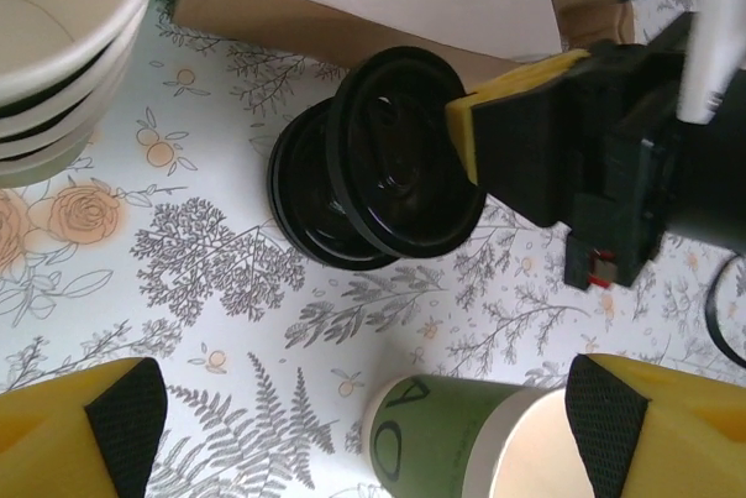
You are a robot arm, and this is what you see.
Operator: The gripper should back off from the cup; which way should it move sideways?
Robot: Left.
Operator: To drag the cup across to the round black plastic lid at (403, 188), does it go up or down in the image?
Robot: Up.
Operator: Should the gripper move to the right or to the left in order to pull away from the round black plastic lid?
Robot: Left.
